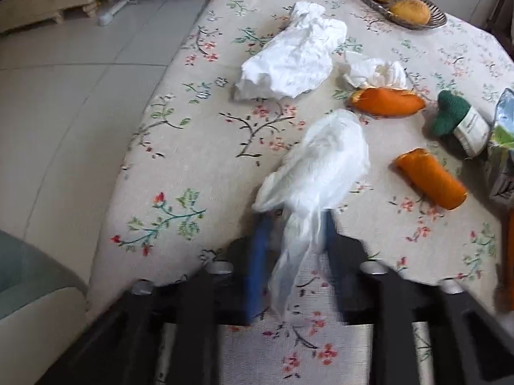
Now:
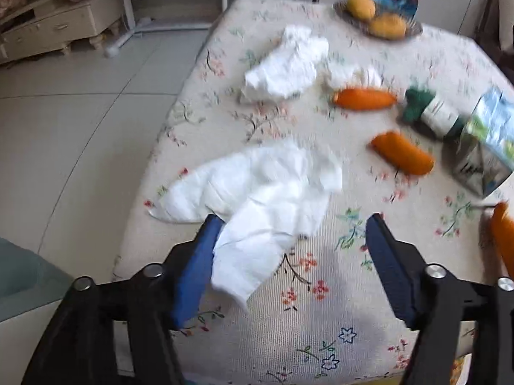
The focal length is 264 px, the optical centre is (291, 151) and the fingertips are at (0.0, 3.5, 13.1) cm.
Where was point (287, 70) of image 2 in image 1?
[296, 59]
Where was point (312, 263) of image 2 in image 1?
[319, 323]
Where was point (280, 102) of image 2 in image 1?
[285, 100]
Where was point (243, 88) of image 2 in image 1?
[239, 82]
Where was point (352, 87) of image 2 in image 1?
[375, 86]
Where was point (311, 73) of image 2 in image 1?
[326, 65]
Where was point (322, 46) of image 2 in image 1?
[339, 30]
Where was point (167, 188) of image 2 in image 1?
[139, 218]
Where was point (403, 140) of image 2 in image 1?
[434, 162]
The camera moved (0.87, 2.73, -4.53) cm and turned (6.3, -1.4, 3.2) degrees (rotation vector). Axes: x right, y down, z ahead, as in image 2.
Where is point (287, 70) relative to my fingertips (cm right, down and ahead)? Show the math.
In image 1: (296, 59)
Lens distortion: small
With the camera's turn undone = (296, 59) rotated by (-6.3, 1.4, -3.2) degrees = (298, 90)
Disparity in y = 90 − 70 = 20 px
Pixels from centre = 90 − 151 = -61 px
Depth = (focal length × move down − pixels from centre × move ahead) ÷ disparity = (264 × 2.73 − (-61) × (-4.53)) ÷ 20 = (720.72 − 276.33) ÷ 20 = 444.39 ÷ 20 = 22.2 cm
Right of the camera ≈ -0.4 cm
Down from the camera ≈ -7.0 cm
From the fingertips = (right, down, depth) − fingertips = (-0.4, -7.0, 22.2) − (0.0, 3.5, 13.1) = (-0.4, -10.5, 9.1) cm
Between the fingers? no
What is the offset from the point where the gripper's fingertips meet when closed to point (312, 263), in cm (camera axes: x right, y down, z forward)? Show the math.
In image 1: (319, 323)
Lens distortion: too large to triangulate
Estimated depth ≈ 13.9 cm
Right of the camera ≈ 1.2 cm
Down from the camera ≈ 6.3 cm
From the fingertips = (right, down, depth) − fingertips = (1.2, 6.3, 13.9) − (0.0, 3.5, 13.1) = (1.2, 2.8, 0.8) cm
Between the fingers? no
